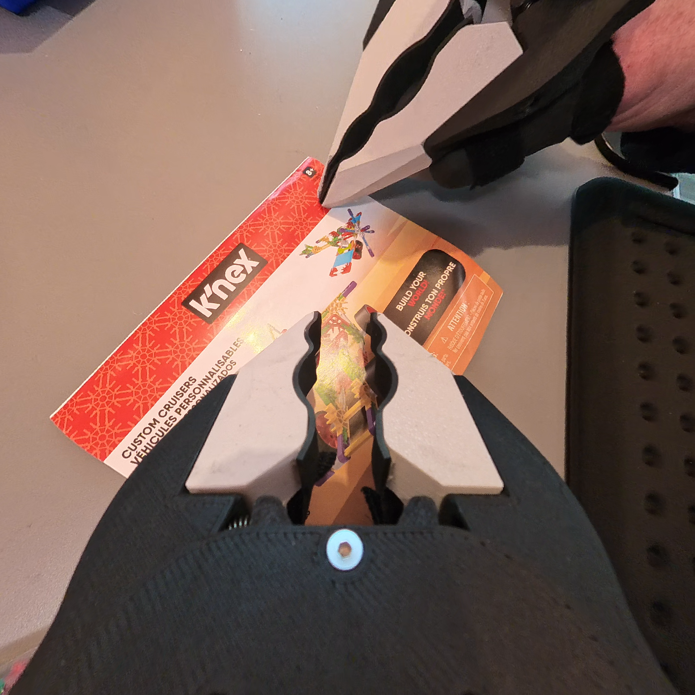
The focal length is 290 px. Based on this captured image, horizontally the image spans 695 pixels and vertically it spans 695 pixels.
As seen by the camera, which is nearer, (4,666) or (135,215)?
(4,666)

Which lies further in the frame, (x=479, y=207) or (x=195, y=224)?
(x=479, y=207)

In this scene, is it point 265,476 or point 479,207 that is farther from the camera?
point 479,207

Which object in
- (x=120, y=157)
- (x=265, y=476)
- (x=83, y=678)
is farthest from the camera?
(x=120, y=157)

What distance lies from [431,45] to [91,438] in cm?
21.7

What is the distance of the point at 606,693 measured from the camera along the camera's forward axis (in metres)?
0.036

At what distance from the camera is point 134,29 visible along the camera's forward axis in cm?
18.2

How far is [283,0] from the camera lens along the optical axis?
207 mm

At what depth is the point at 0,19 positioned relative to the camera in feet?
0.554

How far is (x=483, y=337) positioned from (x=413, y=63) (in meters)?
0.134

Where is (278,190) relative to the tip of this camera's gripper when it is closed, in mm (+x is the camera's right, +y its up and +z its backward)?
(-40, 75, -18)

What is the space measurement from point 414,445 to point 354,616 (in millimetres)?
36

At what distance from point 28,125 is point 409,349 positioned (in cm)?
23.2

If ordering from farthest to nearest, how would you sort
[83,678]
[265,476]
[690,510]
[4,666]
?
[690,510] → [4,666] → [265,476] → [83,678]

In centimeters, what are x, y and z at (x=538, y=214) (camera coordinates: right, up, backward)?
(12.8, 8.9, -19.6)

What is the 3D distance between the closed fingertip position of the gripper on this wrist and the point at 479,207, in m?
0.120

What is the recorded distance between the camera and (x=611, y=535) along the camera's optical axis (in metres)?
0.133

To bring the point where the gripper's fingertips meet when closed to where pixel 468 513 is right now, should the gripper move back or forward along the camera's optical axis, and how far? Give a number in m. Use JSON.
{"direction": "back", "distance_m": 0.094}

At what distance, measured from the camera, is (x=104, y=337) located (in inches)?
5.37

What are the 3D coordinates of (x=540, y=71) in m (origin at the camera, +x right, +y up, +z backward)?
(0.064, 0.091, -0.096)

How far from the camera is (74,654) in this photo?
0.042 metres

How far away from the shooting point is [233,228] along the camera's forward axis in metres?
0.160

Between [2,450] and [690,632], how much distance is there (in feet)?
0.977

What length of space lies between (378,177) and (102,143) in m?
0.153

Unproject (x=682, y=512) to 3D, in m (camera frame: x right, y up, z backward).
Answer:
(0.157, -0.077, -0.137)

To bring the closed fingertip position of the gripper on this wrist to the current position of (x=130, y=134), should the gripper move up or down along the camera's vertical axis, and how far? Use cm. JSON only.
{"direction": "up", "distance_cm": 10.4}

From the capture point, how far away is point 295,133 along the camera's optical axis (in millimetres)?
181
